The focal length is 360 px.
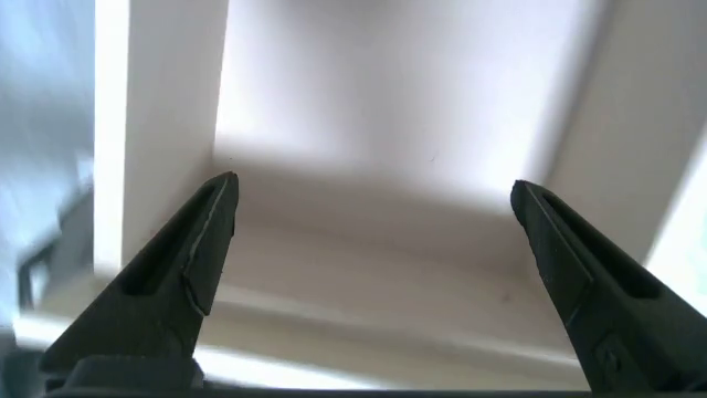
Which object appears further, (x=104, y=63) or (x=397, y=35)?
(x=397, y=35)

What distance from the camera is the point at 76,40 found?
2.287ft

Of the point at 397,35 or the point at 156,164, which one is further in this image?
the point at 397,35

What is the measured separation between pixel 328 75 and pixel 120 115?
184 mm

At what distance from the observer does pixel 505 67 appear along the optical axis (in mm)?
341

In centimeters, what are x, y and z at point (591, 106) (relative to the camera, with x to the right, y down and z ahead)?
(20.2, -7.6, 30.3)

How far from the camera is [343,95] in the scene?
34.5 cm

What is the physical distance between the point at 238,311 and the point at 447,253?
220mm

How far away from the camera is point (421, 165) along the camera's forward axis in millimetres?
358

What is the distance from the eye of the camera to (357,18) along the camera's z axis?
0.329m

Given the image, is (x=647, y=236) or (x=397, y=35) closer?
(x=647, y=236)

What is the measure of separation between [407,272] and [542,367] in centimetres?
12.4

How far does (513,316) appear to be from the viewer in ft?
0.919

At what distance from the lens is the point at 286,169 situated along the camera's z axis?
0.359m

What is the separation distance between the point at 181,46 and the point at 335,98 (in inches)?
5.42

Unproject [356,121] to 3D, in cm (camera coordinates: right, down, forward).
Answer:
(0.5, -7.3, 35.0)

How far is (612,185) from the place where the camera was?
0.263 m

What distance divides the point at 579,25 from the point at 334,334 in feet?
1.110

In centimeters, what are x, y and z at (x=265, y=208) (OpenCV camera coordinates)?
(-8.6, 1.2, 36.7)

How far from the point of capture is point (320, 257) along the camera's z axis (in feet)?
1.059

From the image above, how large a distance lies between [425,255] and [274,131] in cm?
19.7
